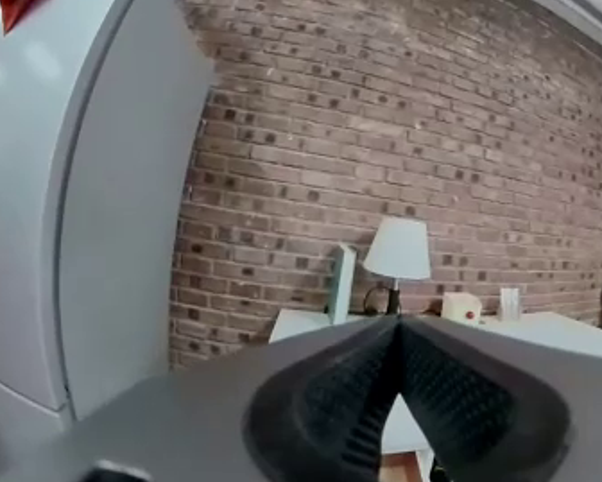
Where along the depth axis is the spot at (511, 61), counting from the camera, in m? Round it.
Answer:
0.79 meters.
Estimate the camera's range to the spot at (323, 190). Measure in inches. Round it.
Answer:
35 inches.
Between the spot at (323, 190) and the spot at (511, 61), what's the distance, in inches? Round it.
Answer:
42 inches.
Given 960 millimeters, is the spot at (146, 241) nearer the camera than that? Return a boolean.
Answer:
True
